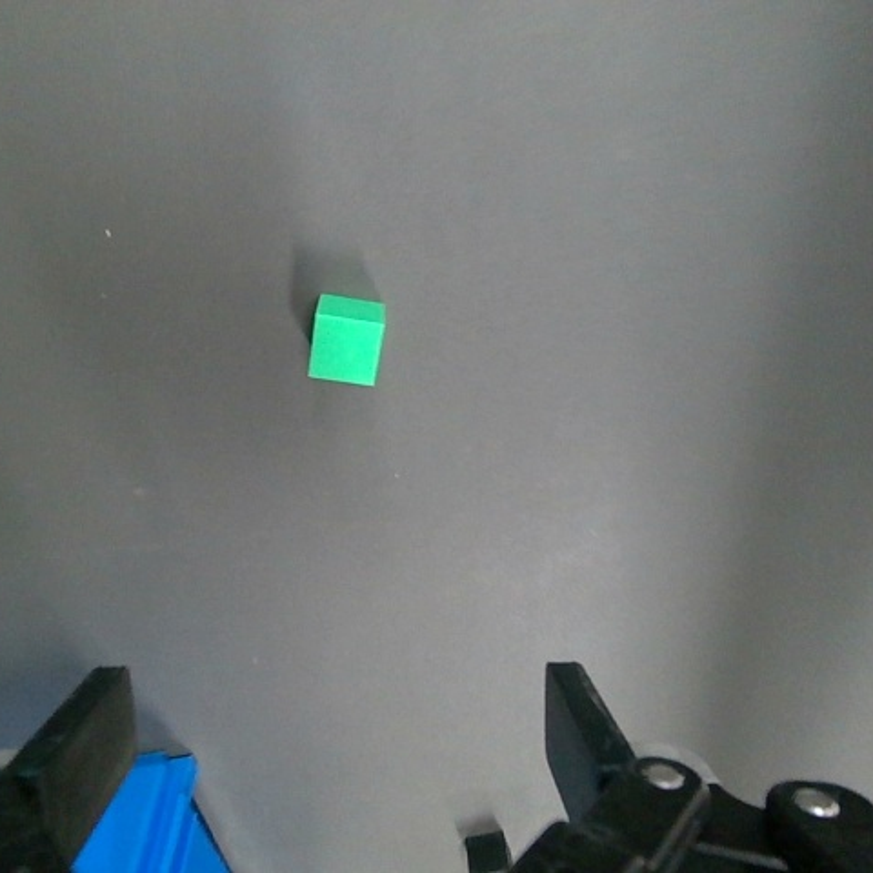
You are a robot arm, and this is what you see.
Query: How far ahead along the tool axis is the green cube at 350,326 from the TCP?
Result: Approximately 8.1 in.
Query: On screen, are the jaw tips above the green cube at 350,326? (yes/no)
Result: No.
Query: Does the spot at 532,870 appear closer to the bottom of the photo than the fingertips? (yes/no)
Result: Yes.
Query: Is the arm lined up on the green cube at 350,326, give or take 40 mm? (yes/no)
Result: No.
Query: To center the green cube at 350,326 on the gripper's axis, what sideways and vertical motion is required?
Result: Left: 0.3 in, then up: 4.1 in.
